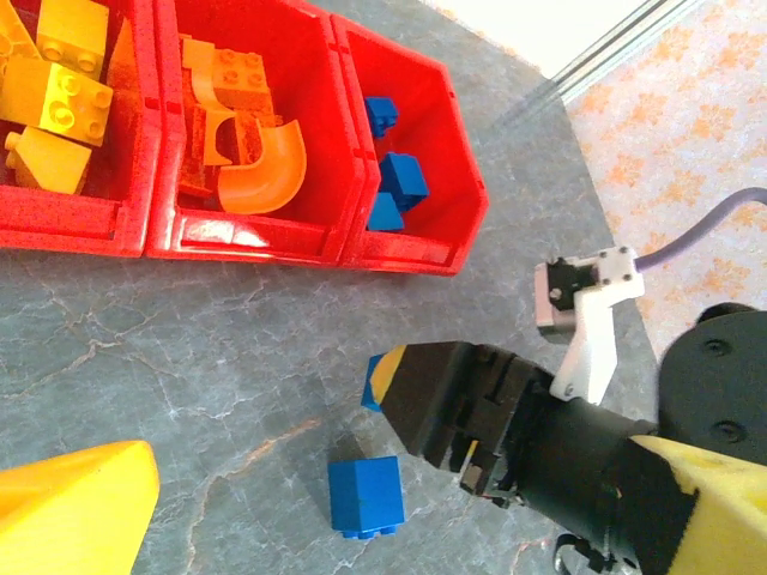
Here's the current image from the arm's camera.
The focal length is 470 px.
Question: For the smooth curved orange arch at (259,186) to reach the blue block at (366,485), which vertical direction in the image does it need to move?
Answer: down

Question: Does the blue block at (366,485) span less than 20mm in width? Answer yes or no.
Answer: no

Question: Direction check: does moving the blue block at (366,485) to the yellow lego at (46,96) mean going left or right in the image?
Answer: left

